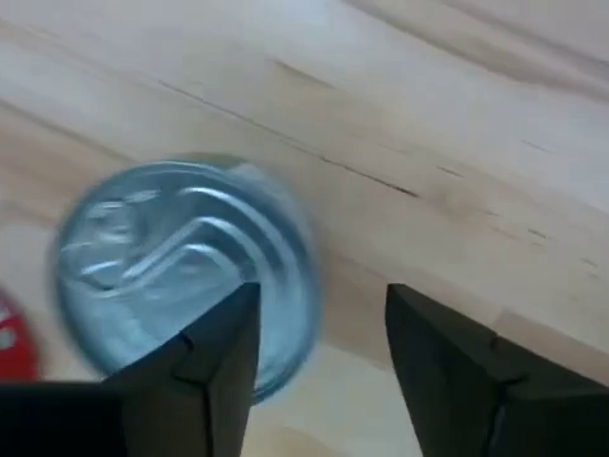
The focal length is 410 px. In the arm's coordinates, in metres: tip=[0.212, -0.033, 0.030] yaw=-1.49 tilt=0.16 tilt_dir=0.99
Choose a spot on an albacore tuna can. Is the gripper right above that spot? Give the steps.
Albacore tuna can: pixel (189, 227)
Spot straight below the gripper: (328, 255)
Gap right in the image ≈ -0.045 m
Gap up in the image ≈ 0.013 m
Image right, in the arm's axes = (cos(yaw), sin(yaw)) = (cos(-1.49), sin(-1.49)) = (0.081, -0.997)
Image up, in the arm's axes = (-sin(yaw), cos(yaw)) = (0.997, 0.081)
Move = gap right × image right + gap up × image up = -0.045 × (0.081, -0.997) + 0.013 × (0.997, 0.081) = (0.009, 0.046) m
Goal = tip + move = (0.212, -0.033) + (0.009, 0.046) = (0.221, 0.013) m
Distance to move = √(0.009² + 0.046²) = 0.047 m
Lined up (within 0.02 m)? 0.047 ≥ 0.02, so no
